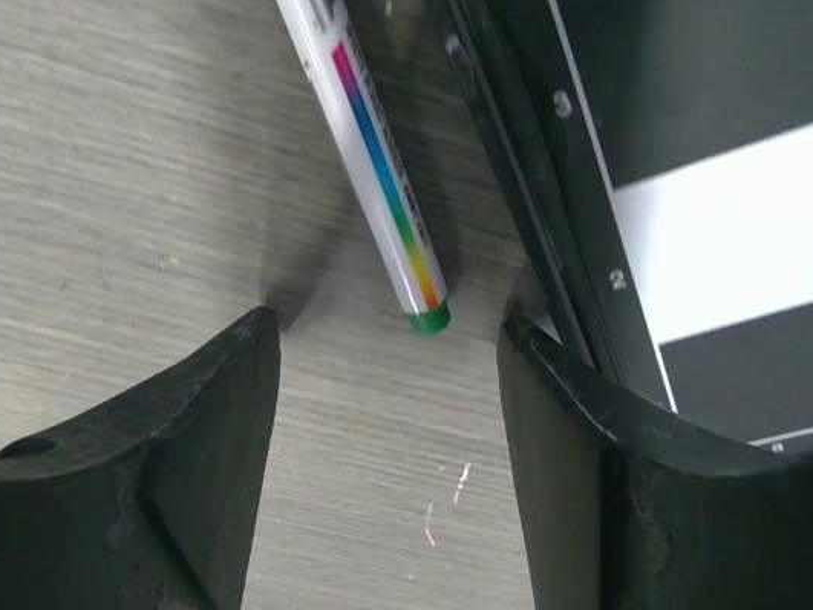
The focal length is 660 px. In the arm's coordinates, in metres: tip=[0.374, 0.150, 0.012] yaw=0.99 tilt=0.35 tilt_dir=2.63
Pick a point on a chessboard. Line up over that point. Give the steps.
Chessboard: pixel (807, 19)
Spot straight below the gripper: (387, 327)
Offset right in the image ≈ 0.060 m
Offset up in the image ≈ 0.073 m
Image right, in the arm's axes = (cos(yaw), sin(yaw)) = (cos(0.99), sin(0.99)) = (0.549, 0.836)
Image up, in the arm's axes = (-sin(yaw), cos(yaw)) = (-0.836, 0.549)
Move = offset right · image right + offset up · image up = 0.060 · (0.549, 0.836) + 0.073 · (-0.836, 0.549) = (-0.028, 0.090) m
Target = tip + move = (0.374, 0.150) + (-0.028, 0.090) = (0.346, 0.240) m
Length of the move = √((-0.028)² + 0.090²) = 0.094 m
Lined up before the move (within 0.02 m)? 0.094 ≥ 0.02, so no
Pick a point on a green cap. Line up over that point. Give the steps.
Green cap: pixel (429, 322)
Spot straight below the gripper: (387, 327)
Offset right in the image ≈ 0.009 m
Offset up in the image ≈ 0.008 m
Image right, in the arm's axes = (cos(yaw), sin(yaw)) = (cos(0.99), sin(0.99)) = (0.549, 0.836)
Image up, in the arm's axes = (-sin(yaw), cos(yaw)) = (-0.836, 0.549)
Move = offset right · image right + offset up · image up = 0.009 · (0.549, 0.836) + 0.008 · (-0.836, 0.549) = (-0.002, 0.012) m
Target = tip + move = (0.374, 0.150) + (-0.002, 0.012) = (0.372, 0.162) m
Length of the move = √((-0.002)² + 0.012²) = 0.012 m
Lined up before the move (within 0.02 m)? 0.012 < 0.02, so yes
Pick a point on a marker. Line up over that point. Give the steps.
Marker: pixel (343, 97)
Spot straight below the gripper: (387, 327)
Offset right in the image ≈ -0.006 m
Offset up in the image ≈ 0.057 m
Image right, in the arm's axes = (cos(yaw), sin(yaw)) = (cos(0.99), sin(0.99)) = (0.549, 0.836)
Image up, in the arm's axes = (-sin(yaw), cos(yaw)) = (-0.836, 0.549)
Move = offset right · image right + offset up · image up = -0.006 · (0.549, 0.836) + 0.057 · (-0.836, 0.549) = (-0.051, 0.026) m
Target = tip + move = (0.374, 0.150) + (-0.051, 0.026) = (0.323, 0.176) m
Length of the move = √((-0.051)² + 0.026²) = 0.057 m
Lined up before the move (within 0.02 m)? 0.057 ≥ 0.02, so no
